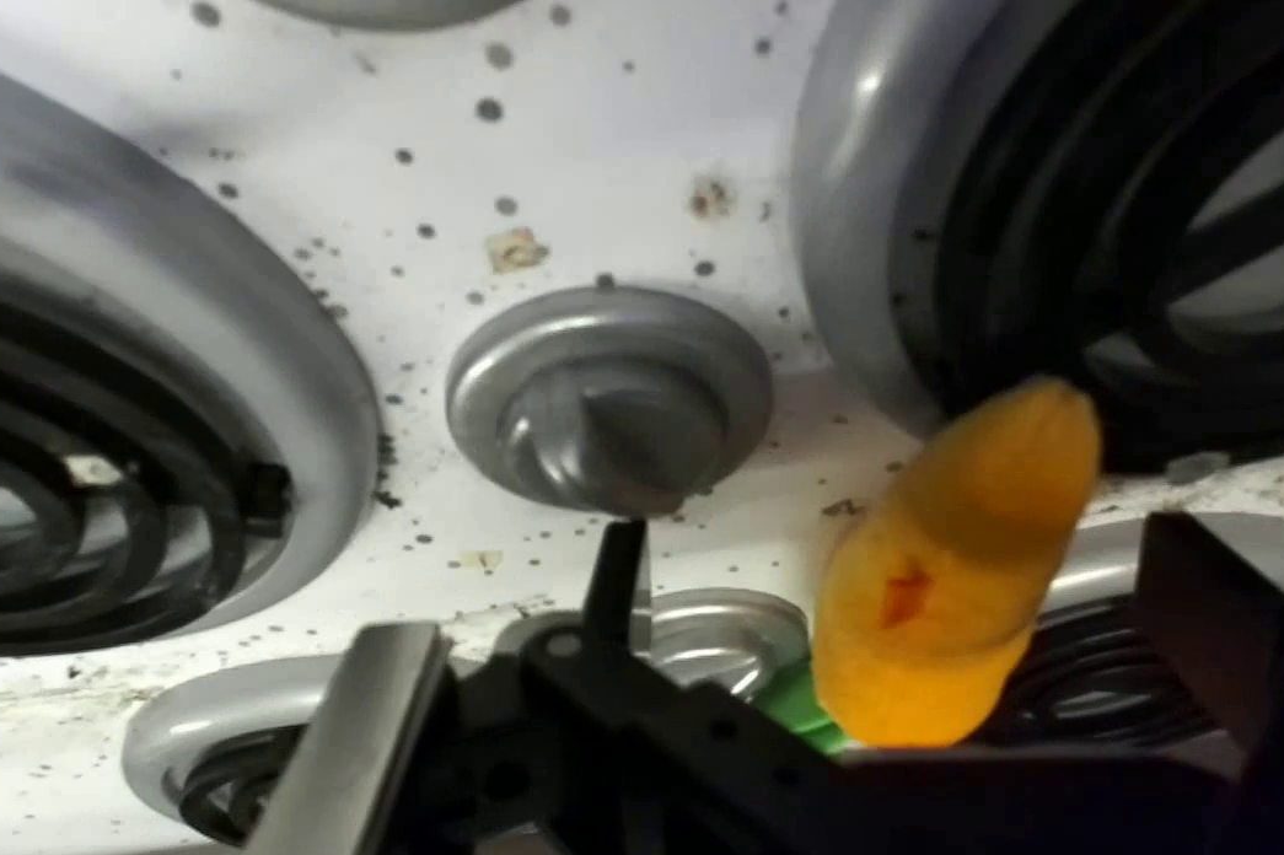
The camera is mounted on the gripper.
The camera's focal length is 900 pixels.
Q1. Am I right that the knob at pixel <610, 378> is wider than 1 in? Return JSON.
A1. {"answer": true}

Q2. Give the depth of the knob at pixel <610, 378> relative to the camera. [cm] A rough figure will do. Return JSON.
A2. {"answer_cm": 14}

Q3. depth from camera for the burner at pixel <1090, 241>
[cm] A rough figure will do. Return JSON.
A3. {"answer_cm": 12}

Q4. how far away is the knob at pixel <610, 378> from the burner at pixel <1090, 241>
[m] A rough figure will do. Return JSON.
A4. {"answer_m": 0.07}

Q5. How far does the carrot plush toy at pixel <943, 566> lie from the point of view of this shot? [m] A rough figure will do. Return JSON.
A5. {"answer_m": 0.14}

